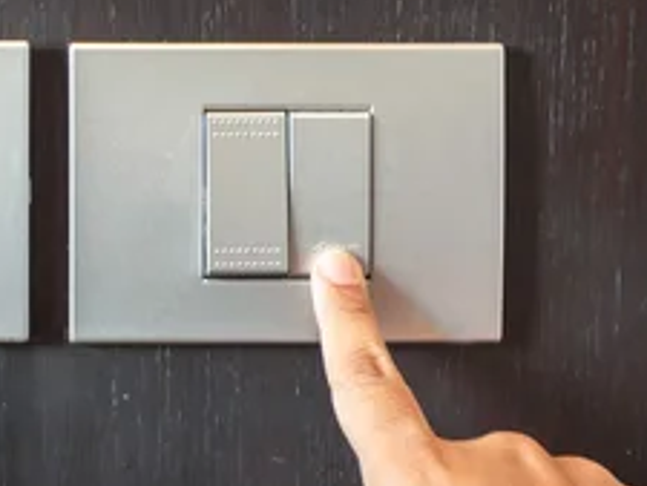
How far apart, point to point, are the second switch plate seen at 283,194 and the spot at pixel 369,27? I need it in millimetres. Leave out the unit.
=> 56
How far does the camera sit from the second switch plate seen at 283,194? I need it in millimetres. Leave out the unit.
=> 408
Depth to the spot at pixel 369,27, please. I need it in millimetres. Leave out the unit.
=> 421
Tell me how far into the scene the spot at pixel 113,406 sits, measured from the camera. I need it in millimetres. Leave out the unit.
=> 427
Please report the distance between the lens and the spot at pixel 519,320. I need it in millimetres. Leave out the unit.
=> 427
